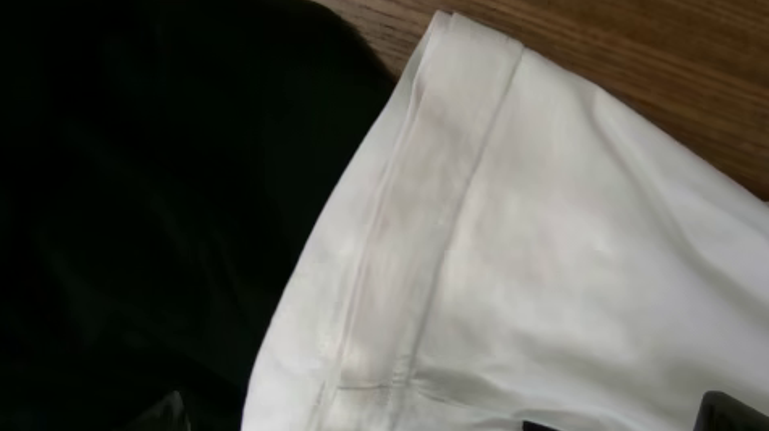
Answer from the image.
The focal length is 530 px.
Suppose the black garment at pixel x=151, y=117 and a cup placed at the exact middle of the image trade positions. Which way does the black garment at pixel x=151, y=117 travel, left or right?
Right.
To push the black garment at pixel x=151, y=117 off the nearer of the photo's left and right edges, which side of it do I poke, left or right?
Right.
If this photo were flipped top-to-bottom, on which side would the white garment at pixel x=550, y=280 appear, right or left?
Right.
